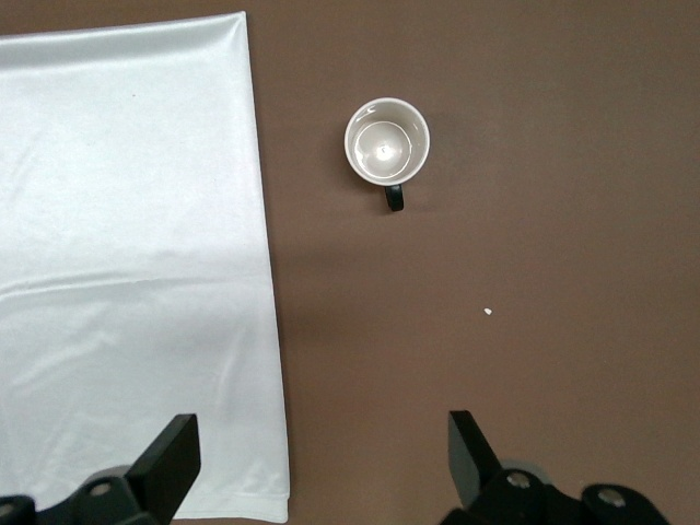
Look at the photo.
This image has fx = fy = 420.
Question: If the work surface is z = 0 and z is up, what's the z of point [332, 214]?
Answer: 0mm

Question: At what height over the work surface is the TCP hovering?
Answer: 417mm

